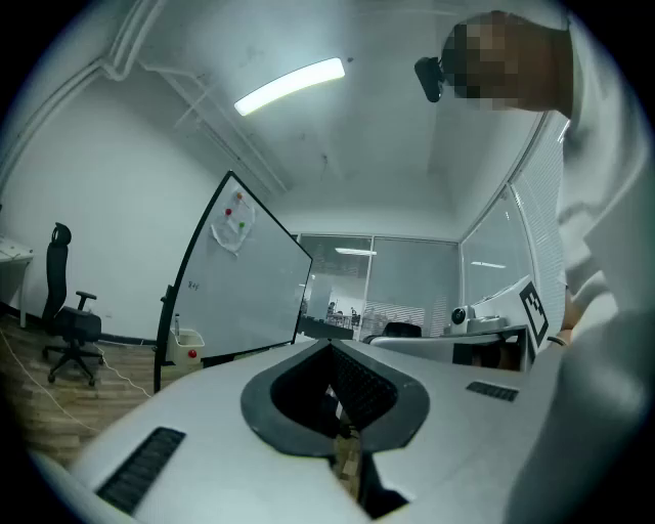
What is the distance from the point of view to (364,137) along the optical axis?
6.351 feet

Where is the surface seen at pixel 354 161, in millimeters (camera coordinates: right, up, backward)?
(473, 1785, -2387)

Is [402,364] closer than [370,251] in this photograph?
Yes

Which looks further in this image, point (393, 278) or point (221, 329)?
point (393, 278)

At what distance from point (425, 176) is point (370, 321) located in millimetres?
2625

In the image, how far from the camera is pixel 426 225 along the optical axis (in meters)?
2.047

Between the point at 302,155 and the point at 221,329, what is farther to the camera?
the point at 302,155

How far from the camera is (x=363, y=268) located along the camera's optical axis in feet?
7.124

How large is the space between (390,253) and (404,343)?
220.3cm

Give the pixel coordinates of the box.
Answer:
[188,346]

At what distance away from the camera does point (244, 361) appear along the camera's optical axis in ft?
0.224

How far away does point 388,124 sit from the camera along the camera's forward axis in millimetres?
1646

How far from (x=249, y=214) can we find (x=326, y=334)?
1.844m

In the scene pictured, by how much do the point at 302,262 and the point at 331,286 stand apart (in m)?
0.893

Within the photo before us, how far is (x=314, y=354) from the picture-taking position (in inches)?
3.43

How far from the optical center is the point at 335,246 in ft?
7.931

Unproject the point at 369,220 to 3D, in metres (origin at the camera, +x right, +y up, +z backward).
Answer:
(0.673, 0.679, -2.352)

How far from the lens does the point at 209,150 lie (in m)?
1.829
